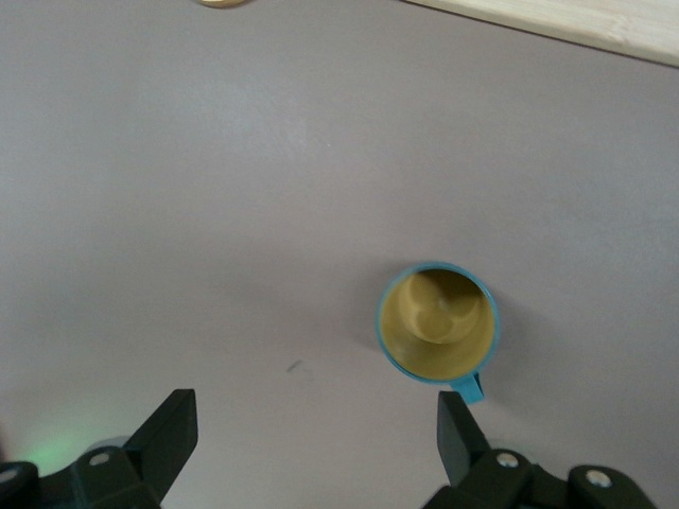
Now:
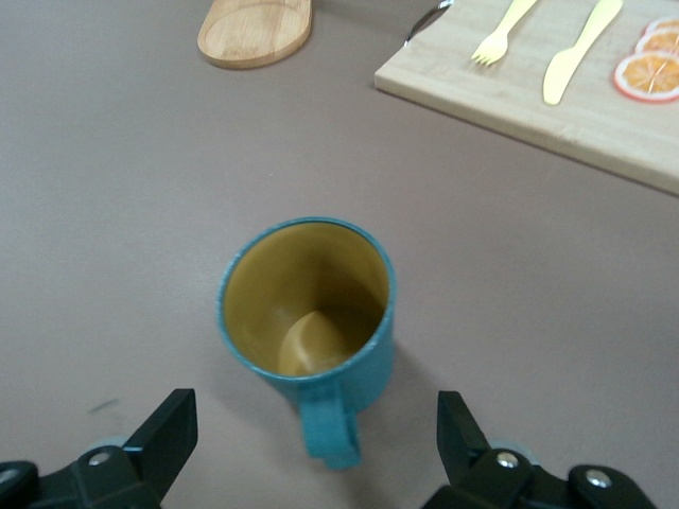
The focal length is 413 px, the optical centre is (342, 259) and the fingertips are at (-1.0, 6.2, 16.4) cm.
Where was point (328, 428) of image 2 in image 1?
[469, 395]
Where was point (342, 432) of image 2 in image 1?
[476, 392]
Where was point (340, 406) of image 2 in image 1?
[474, 383]
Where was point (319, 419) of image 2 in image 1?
[464, 392]
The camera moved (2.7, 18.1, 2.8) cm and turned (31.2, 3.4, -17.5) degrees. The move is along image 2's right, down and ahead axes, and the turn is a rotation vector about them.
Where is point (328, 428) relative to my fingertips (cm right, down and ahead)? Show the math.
In image 1: (469, 395)
Lens distortion: small
Corrected for the turn = (469, 395) rotated by (-31.2, -3.4, 17.5) degrees = (384, 784)
Parallax in y = 784 − 428 = 356 px
Pixels from centre = 784 − 259 = 525 px
Depth = (focal length × move down − pixels from centre × move ahead) ÷ parallax = (413 × 18.1 − 525 × 2.8) ÷ 356 = (7475.3 − 1470) ÷ 356 = 6005.3 ÷ 356 = 16.9 cm
Right of the camera = (x − centre x) × depth ÷ focal length = (328 − 342) × 16.9 ÷ 413 = -0.6 cm
Down from the camera = (y − centre y) × depth ÷ focal length = (428 − 259) × 16.9 ÷ 413 = 6.9 cm
From the fingertips = (right, down, depth) − fingertips = (-0.6, 6.9, 16.9) − (-1.0, 6.2, 16.4) = (0.4, 0.7, 0.5) cm
Would the fingertips close on that exact spot? yes
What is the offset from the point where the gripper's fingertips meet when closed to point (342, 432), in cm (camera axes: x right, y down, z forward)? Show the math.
In image 1: (476, 392)
Lens distortion: small
Corrected for the turn = (476, 392) rotated by (-31.2, -3.4, 17.5) degrees = (394, 781)
Parallax in y = 781 − 432 = 349 px
Pixels from centre = 781 − 259 = 522 px
Depth = (focal length × move down − pixels from centre × move ahead) ÷ parallax = (413 × 18.1 − 522 × 2.8) ÷ 349 = (7475.3 − 1461.6) ÷ 349 = 6013.7 ÷ 349 = 17.2 cm
Right of the camera = (x − centre x) × depth ÷ focal length = (342 − 342) × 17.2 ÷ 413 = 0.0 cm
Down from the camera = (y − centre y) × depth ÷ focal length = (432 − 259) × 17.2 ÷ 413 = 7.2 cm
From the fingertips = (right, down, depth) − fingertips = (0.0, 7.2, 17.2) − (-1.0, 6.2, 16.4) = (1.0, 1.0, 0.8) cm
Would the fingertips close on that exact spot? maybe
